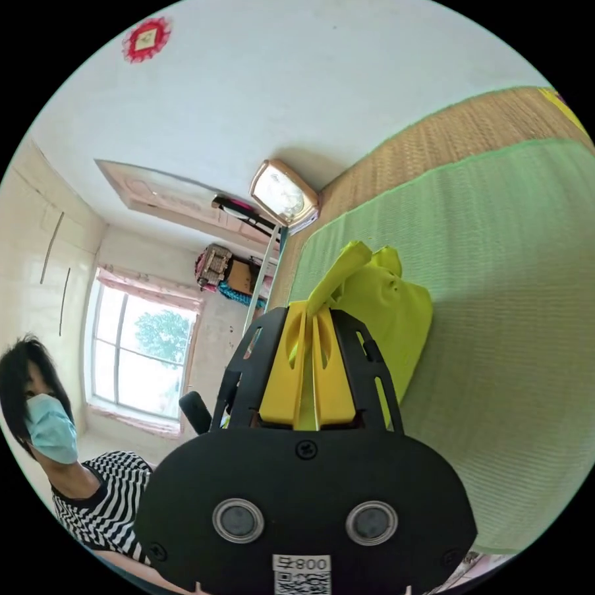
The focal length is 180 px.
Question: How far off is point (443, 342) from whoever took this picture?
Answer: about 0.246 m

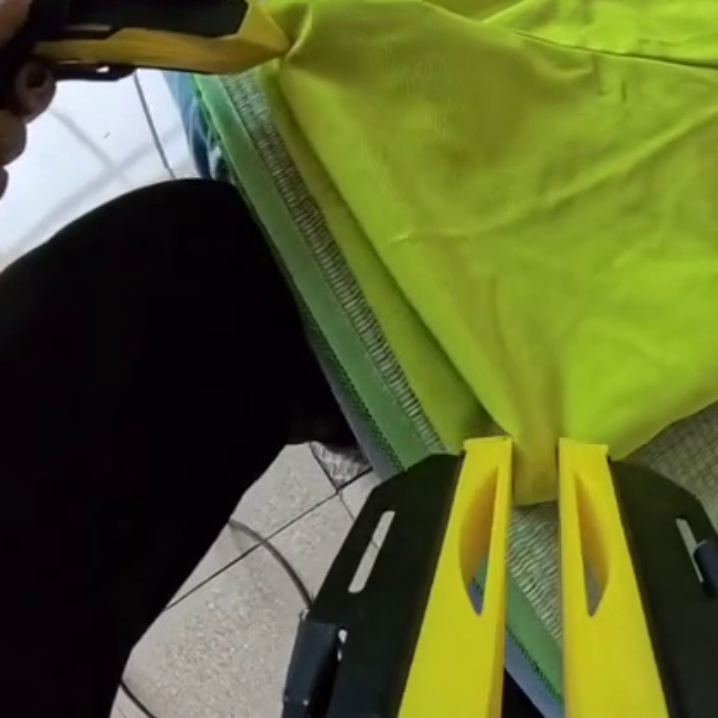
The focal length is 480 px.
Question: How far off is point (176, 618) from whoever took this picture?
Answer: about 0.931 m

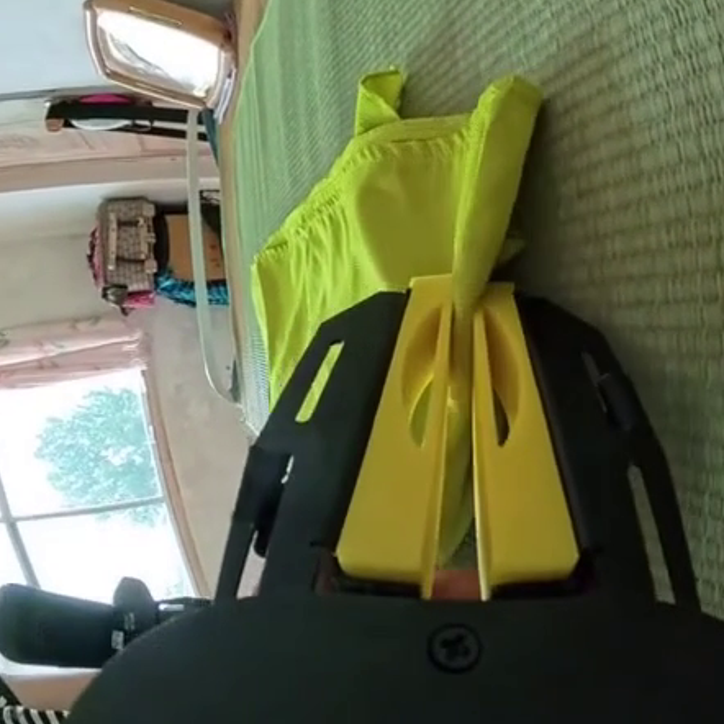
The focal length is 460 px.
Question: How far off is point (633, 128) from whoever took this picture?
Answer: about 0.103 m

